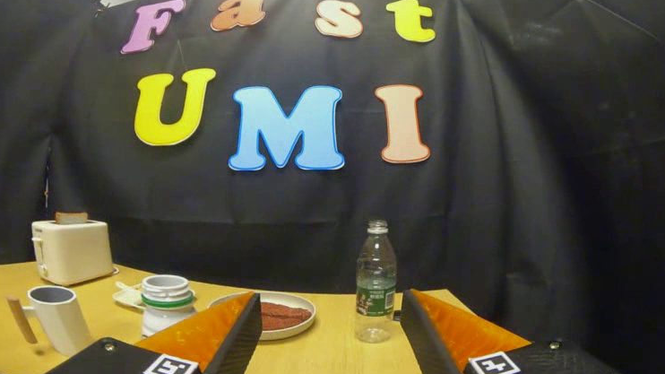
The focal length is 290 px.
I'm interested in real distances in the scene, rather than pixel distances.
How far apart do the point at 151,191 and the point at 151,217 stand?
0.351 feet

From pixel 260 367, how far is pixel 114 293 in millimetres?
521

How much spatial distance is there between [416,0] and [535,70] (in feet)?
2.399

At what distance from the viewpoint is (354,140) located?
946 mm

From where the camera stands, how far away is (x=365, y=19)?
3.291 ft

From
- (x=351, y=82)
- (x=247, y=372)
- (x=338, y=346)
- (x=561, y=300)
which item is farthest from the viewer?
(x=351, y=82)

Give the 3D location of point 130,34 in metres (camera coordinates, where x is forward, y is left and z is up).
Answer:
(1.004, 1.010, 0.857)

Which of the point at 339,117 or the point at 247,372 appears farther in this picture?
the point at 339,117

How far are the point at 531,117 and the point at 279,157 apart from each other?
2.642 feet

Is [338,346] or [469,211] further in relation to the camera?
[469,211]

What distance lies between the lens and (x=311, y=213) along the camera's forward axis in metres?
0.919

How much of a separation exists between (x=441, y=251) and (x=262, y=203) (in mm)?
618

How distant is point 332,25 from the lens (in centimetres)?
99.9

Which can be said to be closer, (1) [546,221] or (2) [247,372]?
(2) [247,372]

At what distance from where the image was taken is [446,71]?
97.0cm

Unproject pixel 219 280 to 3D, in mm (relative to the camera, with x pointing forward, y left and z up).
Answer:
(893, 380, -361)

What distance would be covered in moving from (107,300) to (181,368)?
72.3 centimetres

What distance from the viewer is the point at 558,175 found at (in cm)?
61.7

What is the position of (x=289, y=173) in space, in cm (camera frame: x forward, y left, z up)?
(93.0, 13.6, 4.9)

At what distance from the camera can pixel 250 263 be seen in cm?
90.1

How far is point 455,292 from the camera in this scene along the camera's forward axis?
87.5cm

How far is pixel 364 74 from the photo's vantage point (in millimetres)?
973

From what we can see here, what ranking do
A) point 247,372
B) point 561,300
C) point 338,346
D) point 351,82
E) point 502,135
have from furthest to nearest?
point 351,82 > point 502,135 > point 561,300 > point 338,346 > point 247,372
